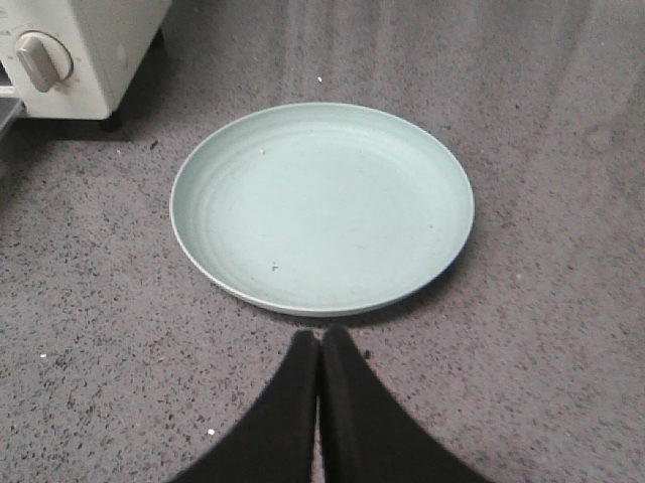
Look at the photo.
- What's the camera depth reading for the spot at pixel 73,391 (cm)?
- 26.1 centimeters
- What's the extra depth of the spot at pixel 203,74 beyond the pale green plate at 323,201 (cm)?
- 12.8 centimeters
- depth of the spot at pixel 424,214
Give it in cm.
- 34.8 centimeters
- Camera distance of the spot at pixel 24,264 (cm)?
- 32.0 centimeters
